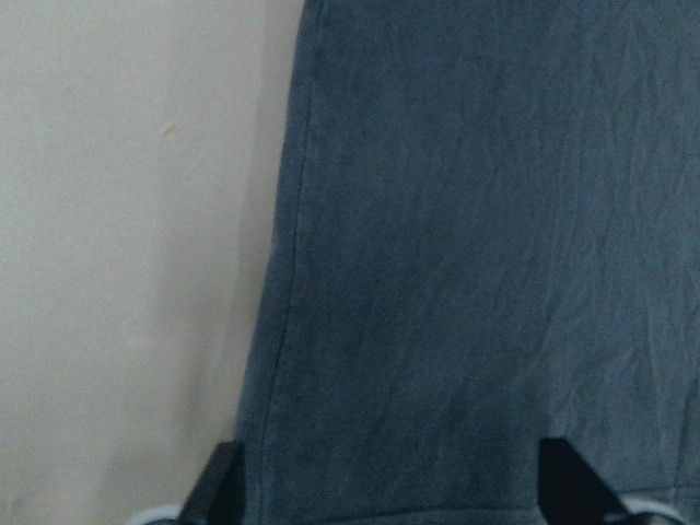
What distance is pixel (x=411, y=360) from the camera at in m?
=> Roughly 0.192 m.
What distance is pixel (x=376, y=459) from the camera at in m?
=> Roughly 0.186 m.
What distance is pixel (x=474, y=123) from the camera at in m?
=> Roughly 0.208 m.
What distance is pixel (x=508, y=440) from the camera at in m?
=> Roughly 0.197 m.
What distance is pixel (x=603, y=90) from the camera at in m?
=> Roughly 0.226 m.
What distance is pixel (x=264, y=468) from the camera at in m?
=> Roughly 0.175 m.
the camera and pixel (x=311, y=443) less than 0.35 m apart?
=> yes
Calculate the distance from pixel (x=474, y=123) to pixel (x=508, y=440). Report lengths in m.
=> Around 0.127 m, point to point.
